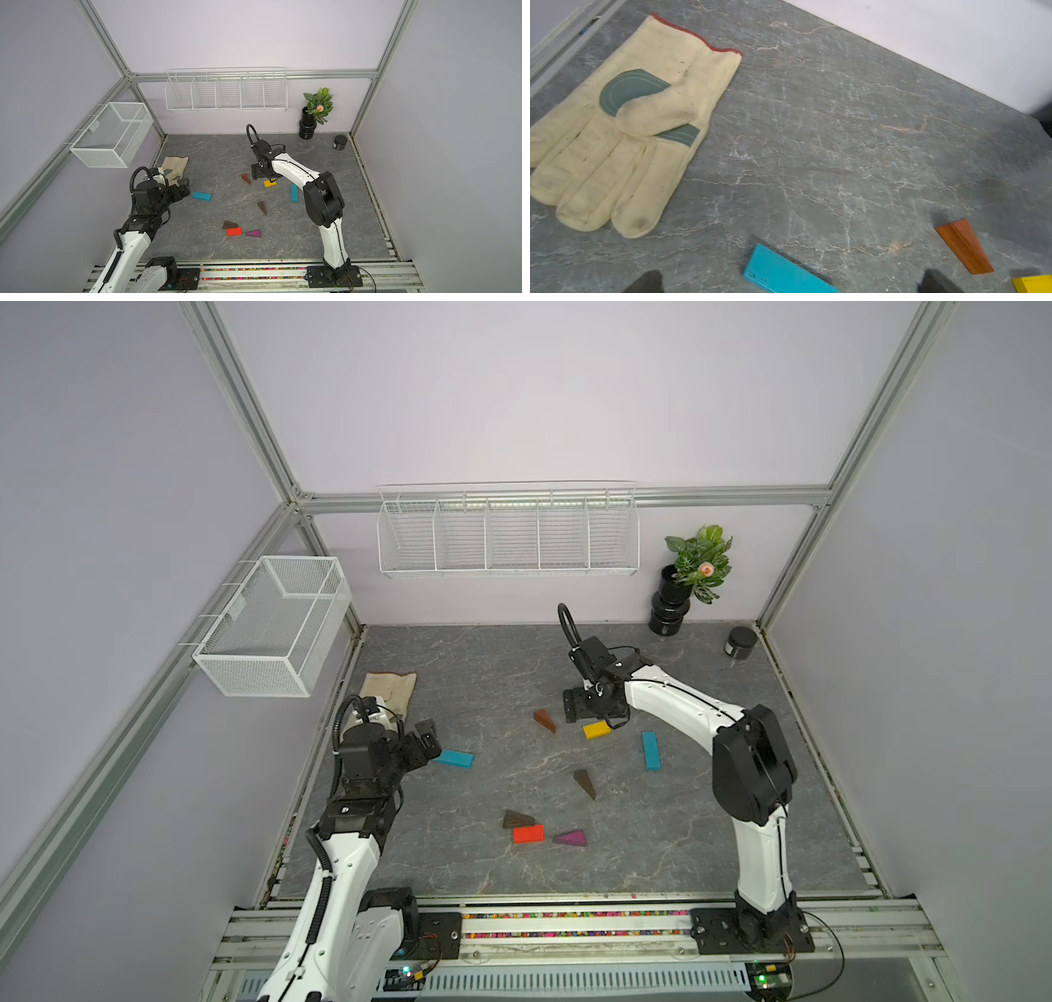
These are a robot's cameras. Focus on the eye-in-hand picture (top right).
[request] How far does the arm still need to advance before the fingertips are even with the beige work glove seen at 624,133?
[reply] Along where the gripper points, the separation between its tips and the beige work glove seen at 624,133 is 6.8 inches.
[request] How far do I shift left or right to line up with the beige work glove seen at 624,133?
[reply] The horizontal offset in the image from the tool tip to the beige work glove seen at 624,133 is 6.4 inches to the left.
